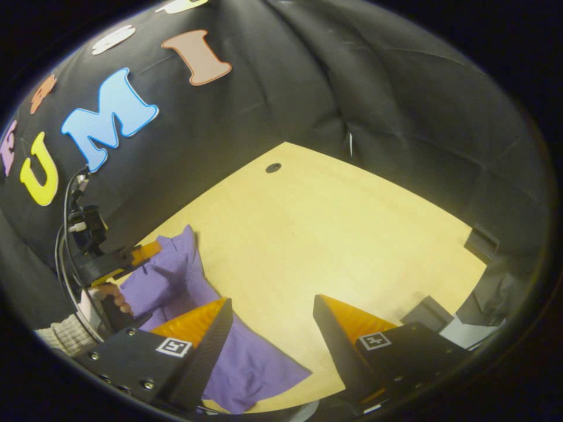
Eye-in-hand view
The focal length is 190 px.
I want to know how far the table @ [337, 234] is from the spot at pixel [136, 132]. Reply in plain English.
The Euclidean distance from the table @ [337, 234] to the spot at pixel [136, 132] measures 26.3 inches.
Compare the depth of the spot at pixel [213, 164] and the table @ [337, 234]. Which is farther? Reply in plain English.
Given the spot at pixel [213, 164] and the table @ [337, 234], the farther one from the lens is the spot at pixel [213, 164].
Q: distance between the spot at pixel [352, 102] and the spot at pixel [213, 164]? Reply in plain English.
The real-world distance between the spot at pixel [352, 102] and the spot at pixel [213, 164] is approximately 21.7 inches.
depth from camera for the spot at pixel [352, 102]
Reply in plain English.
Seen from the camera, the spot at pixel [352, 102] lies at a depth of 19.5 inches.
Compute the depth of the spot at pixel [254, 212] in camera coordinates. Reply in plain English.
Judging by eye, the spot at pixel [254, 212] is 18.6 inches from the camera.
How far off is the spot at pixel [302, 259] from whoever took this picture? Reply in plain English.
The z-distance from the camera to the spot at pixel [302, 259] is 12.5 inches.
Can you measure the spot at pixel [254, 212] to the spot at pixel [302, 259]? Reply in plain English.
The spot at pixel [254, 212] and the spot at pixel [302, 259] sit about 8.2 inches from each other.
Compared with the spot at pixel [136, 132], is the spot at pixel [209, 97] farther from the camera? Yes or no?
yes
